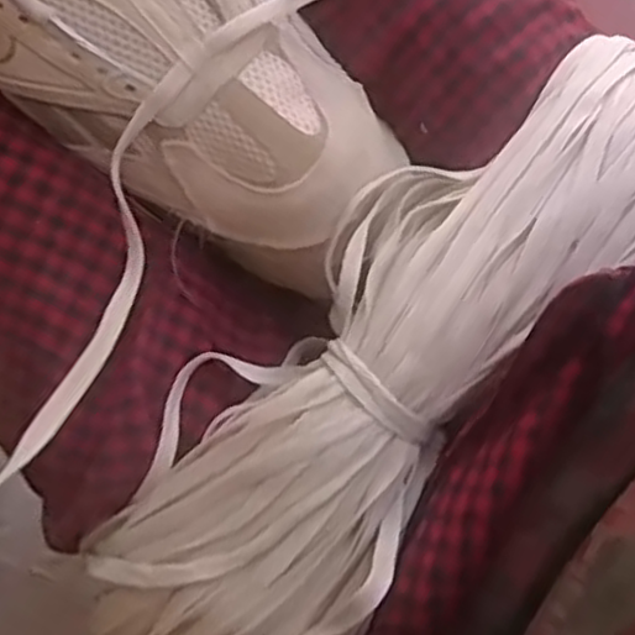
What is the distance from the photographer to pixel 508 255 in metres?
0.320

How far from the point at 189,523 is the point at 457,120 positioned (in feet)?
0.660

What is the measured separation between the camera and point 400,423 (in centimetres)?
32.3

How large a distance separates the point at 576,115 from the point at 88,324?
0.219 metres

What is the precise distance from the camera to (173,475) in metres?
0.348

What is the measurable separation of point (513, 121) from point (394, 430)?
145mm

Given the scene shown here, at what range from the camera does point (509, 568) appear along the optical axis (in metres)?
0.301

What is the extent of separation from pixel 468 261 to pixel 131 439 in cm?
14.9

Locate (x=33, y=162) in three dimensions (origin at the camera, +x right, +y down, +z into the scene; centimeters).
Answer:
(-11.6, -6.5, 35.7)

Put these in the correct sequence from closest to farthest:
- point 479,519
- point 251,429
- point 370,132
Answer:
1. point 479,519
2. point 251,429
3. point 370,132

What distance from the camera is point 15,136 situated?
35.8 cm

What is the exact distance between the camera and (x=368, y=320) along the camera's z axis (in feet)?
1.081

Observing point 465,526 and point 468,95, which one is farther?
point 468,95

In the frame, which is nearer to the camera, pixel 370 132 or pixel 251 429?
pixel 251 429

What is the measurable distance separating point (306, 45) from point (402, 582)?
8.86 inches

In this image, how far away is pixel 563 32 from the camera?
0.361 metres

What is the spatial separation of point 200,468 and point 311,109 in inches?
5.92

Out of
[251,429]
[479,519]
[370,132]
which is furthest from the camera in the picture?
[370,132]

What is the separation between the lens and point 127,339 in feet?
1.167

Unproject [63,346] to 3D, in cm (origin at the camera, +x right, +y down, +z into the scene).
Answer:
(-10.0, 1.0, 35.4)

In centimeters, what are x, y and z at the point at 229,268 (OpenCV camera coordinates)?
(-4.2, -2.4, 41.2)

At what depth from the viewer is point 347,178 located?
351 millimetres

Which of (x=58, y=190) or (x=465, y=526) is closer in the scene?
(x=465, y=526)
